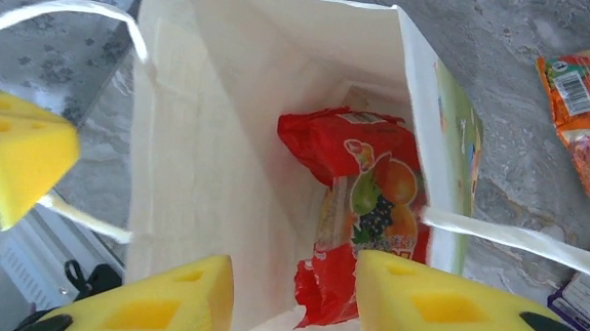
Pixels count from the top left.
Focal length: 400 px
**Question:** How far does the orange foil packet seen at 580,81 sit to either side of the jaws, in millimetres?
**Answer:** 236 millimetres right

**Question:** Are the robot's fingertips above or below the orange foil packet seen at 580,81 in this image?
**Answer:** below

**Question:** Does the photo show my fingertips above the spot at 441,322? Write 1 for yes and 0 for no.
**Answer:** 1

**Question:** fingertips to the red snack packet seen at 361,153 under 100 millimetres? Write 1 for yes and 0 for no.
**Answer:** 0

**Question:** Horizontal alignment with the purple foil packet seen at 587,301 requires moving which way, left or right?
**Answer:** right

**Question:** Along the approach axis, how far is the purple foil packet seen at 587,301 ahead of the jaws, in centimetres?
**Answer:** 14.1 centimetres

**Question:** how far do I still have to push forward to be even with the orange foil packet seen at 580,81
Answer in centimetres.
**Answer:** 23.6 centimetres

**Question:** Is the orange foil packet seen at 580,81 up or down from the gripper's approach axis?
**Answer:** down

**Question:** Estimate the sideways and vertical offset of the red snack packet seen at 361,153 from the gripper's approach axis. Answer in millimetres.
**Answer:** 52 millimetres right; 75 millimetres down

